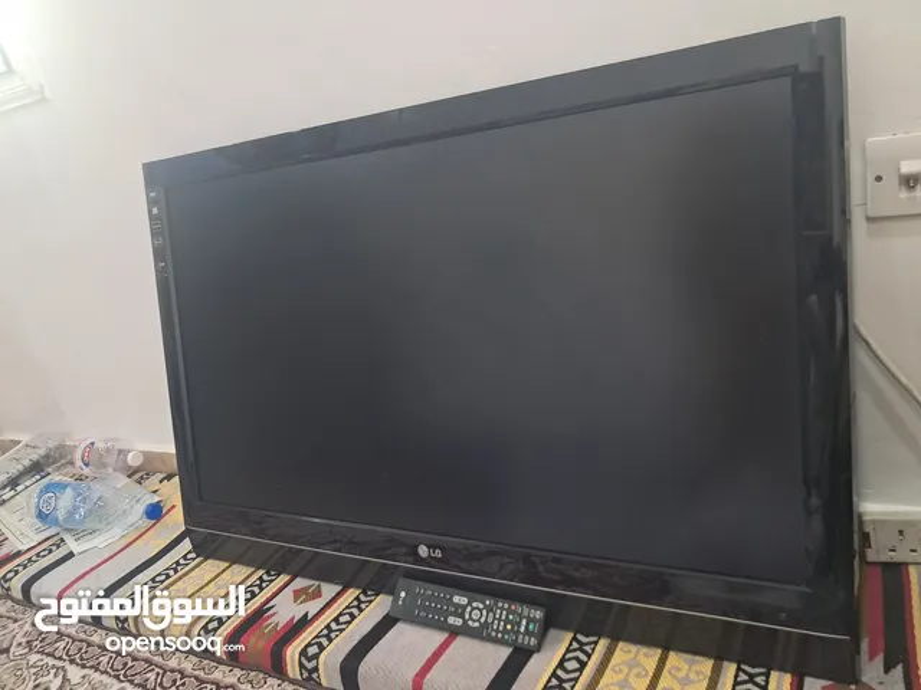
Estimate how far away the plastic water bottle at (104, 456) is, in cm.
159.2
